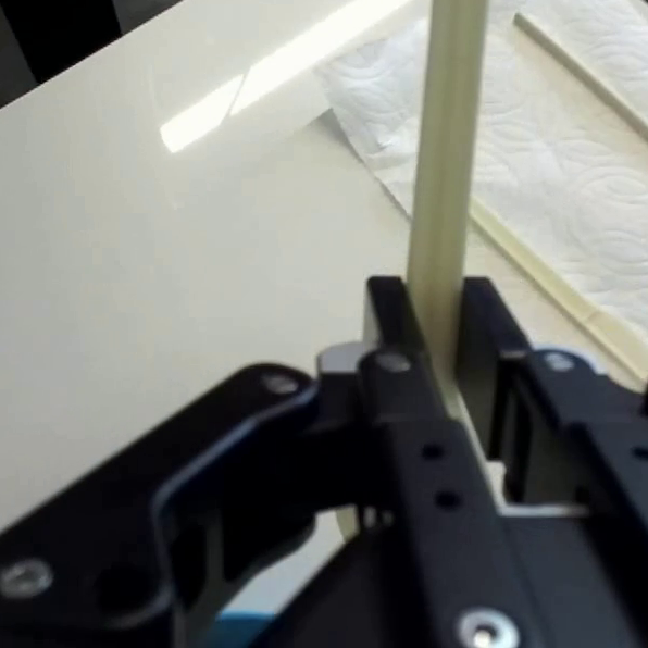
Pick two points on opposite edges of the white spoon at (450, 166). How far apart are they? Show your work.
Actual size ≈ 1.0 cm
Edge pixels: (417, 164), (472, 168)
Apparent size = √((472 - 417)² + (168 - 164)²) = 55 px
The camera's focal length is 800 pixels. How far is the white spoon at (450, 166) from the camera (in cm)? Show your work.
Distance from the camera = focal length × actual size / apparent size = 800 × 1.0 / 55 = 14.5 cm
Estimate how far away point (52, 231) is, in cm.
37.8
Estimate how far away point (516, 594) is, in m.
0.07
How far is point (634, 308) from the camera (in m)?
0.37
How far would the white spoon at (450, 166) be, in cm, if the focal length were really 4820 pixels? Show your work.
Distance from the camera = focal length × actual size / apparent size = 4820 × 1.0 / 55 = 87.6 cm
